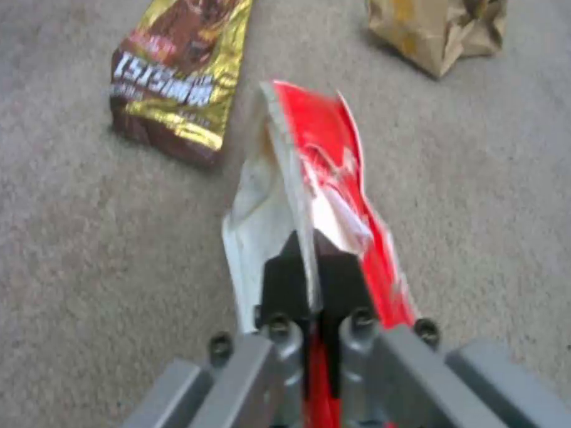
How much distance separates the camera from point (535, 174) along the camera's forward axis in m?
0.286

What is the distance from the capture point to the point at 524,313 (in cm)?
21.4

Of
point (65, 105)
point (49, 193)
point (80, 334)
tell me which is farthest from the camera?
point (65, 105)

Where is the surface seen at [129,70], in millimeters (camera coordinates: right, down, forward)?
(-99, -68, 194)

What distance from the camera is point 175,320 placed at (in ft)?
0.500

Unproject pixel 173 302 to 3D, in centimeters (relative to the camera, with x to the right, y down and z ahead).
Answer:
(-5.7, 3.4, 15.6)

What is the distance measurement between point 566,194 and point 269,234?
304mm

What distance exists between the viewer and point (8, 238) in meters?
0.148

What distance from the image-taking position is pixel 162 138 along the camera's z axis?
0.185m

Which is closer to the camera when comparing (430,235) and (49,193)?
(49,193)

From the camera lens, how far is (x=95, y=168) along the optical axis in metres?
0.174

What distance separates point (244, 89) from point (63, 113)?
11.6 centimetres

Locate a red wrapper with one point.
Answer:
[324,150]

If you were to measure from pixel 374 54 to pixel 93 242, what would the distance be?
0.264 meters

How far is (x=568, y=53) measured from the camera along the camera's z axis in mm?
423

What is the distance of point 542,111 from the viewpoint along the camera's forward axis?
0.340 meters

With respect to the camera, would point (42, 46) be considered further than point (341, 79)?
No

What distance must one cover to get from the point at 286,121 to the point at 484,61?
324 millimetres
